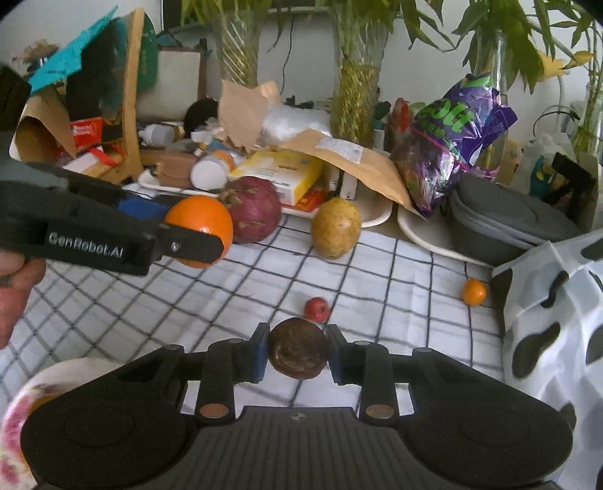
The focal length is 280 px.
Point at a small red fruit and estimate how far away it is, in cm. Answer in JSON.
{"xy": [317, 310], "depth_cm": 23.7}
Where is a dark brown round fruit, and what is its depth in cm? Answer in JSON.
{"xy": [298, 352], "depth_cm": 12.6}
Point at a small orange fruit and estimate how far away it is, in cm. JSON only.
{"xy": [474, 291], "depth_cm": 24.4}
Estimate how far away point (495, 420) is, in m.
0.042
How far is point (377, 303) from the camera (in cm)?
25.7
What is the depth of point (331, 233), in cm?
27.7
